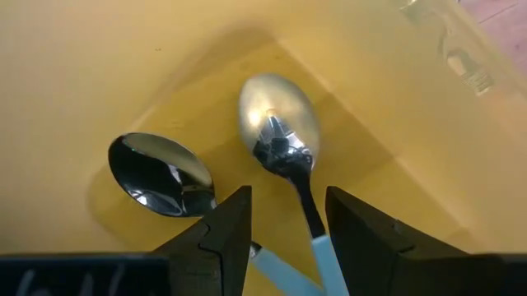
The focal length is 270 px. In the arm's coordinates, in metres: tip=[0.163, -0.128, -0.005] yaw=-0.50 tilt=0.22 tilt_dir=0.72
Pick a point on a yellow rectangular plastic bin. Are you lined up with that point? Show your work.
Yellow rectangular plastic bin: at (119, 66)
Spot straight below the gripper: (287, 191)
Offset right in the image ≈ -0.069 m
Offset up in the image ≈ 0.053 m
Image right, in the arm's axes = (cos(yaw), sin(yaw)) = (cos(-0.50), sin(-0.50)) = (0.878, -0.479)
Image up, in the arm's axes = (-sin(yaw), cos(yaw)) = (0.479, 0.878)
Move = offset right × image right + offset up × image up = -0.069 × (0.878, -0.479) + 0.053 × (0.479, 0.878) = (-0.035, 0.080) m
Goal = tip + move = (0.163, -0.128) + (-0.035, 0.080) = (0.128, -0.048) m
Distance to move = √((-0.035)² + 0.080²) = 0.087 m
Lined up (within 0.02 m)? 0.087 ≥ 0.02, so no
